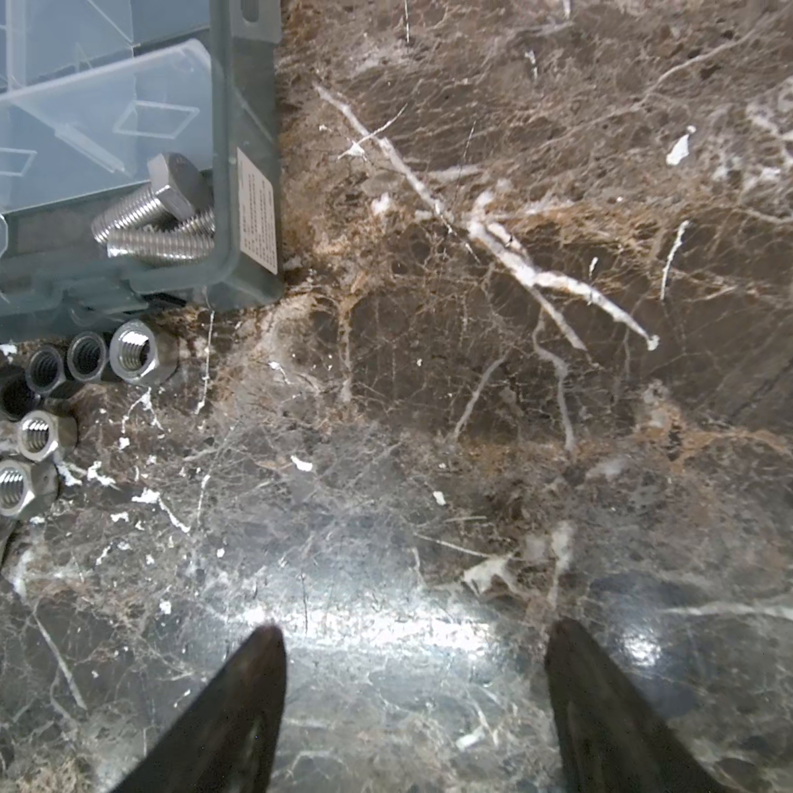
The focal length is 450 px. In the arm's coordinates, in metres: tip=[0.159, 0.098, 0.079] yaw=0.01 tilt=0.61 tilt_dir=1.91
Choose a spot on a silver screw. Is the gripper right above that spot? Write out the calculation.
Silver screw: at (143, 243)
Going straight down, the gripper lands at: (457, 557)
Offset right in the image ~ -0.103 m
Offset up in the image ~ 0.106 m
Image right, in the arm's axes = (cos(yaw), sin(yaw)) = (cos(0.01), sin(0.01)) = (1.000, 0.010)
Image up, in the arm's axes = (-sin(yaw), cos(yaw)) = (-0.010, 1.000)
Move = offset right * image right + offset up * image up = -0.103 * (1.000, 0.010) + 0.106 * (-0.010, 1.000) = (-0.104, 0.105) m
New position = tip + move = (0.159, 0.098) + (-0.104, 0.105) = (0.055, 0.203) m
Length of the move = sqrt((-0.104)**2 + 0.105**2) = 0.148 m
Lined up (within 0.02 m)? 0.148 >= 0.02, so no
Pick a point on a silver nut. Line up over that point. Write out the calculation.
Silver nut: at (46, 431)
Going straight down, the gripper lands at: (457, 557)
Offset right in the image ~ -0.188 m
Offset up in the image ~ 0.046 m
Image right, in the arm's axes = (cos(yaw), sin(yaw)) = (cos(0.01), sin(0.01)) = (1.000, 0.010)
Image up, in the arm's axes = (-sin(yaw), cos(yaw)) = (-0.010, 1.000)
Move = offset right * image right + offset up * image up = -0.188 * (1.000, 0.010) + 0.046 * (-0.010, 1.000) = (-0.188, 0.044) m
New position = tip + move = (0.159, 0.098) + (-0.188, 0.044) = (-0.029, 0.142) m
Length of the move = sqrt((-0.188)**2 + 0.044**2) = 0.193 m
Lined up already (within 0.02 m)? 0.193 >= 0.02, so no
